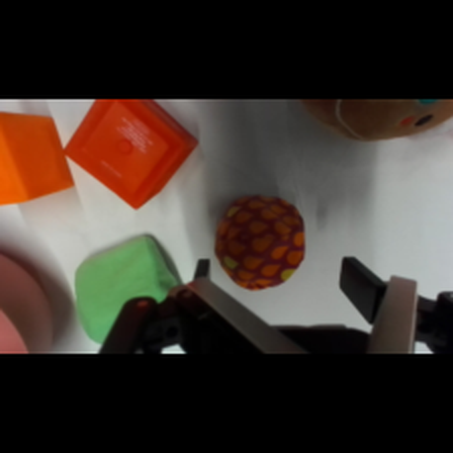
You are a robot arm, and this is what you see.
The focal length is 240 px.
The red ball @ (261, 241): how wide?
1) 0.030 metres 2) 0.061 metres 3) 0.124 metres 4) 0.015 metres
2

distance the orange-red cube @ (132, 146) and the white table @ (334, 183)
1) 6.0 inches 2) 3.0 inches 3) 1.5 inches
1

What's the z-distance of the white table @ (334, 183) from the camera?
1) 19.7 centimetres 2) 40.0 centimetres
1

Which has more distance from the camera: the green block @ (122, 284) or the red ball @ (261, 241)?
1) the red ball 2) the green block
2

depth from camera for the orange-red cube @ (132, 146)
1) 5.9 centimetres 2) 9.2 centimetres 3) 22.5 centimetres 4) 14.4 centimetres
4

